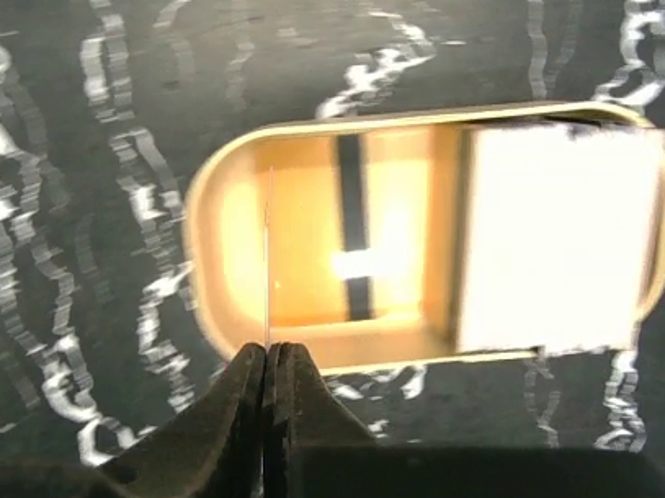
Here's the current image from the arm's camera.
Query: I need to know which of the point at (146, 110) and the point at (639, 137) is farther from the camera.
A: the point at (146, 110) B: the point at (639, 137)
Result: A: the point at (146, 110)
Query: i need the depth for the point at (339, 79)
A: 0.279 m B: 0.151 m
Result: A: 0.279 m
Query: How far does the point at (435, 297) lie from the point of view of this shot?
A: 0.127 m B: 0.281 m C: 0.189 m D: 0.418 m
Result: B: 0.281 m
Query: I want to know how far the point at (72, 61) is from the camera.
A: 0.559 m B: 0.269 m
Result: B: 0.269 m
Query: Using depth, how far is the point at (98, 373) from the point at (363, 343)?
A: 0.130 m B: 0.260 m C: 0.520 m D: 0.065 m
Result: A: 0.130 m
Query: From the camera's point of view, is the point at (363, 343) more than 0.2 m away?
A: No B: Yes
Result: B: Yes
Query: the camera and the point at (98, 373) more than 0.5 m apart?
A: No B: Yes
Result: A: No
